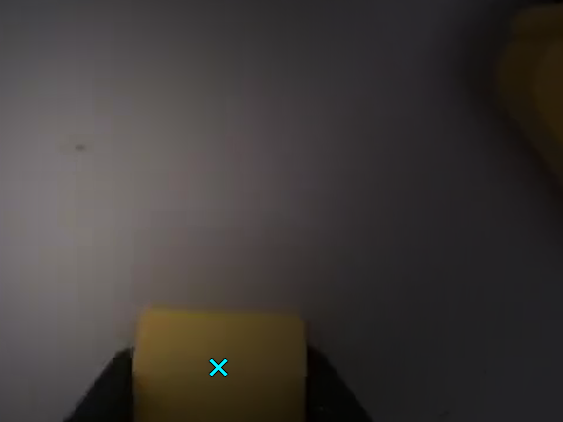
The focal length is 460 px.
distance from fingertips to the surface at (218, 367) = 1.9 centimeters
